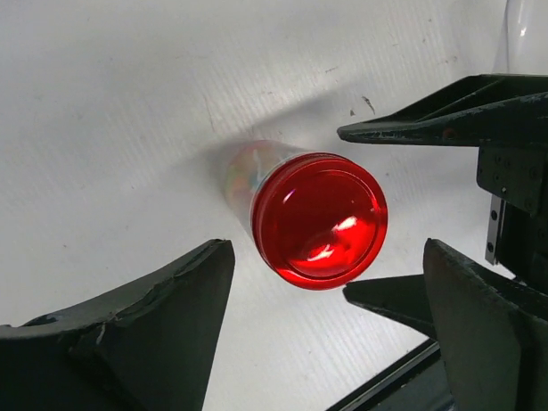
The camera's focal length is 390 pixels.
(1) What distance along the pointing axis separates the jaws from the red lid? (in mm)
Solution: 24mm
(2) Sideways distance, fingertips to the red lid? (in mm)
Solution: 3mm left
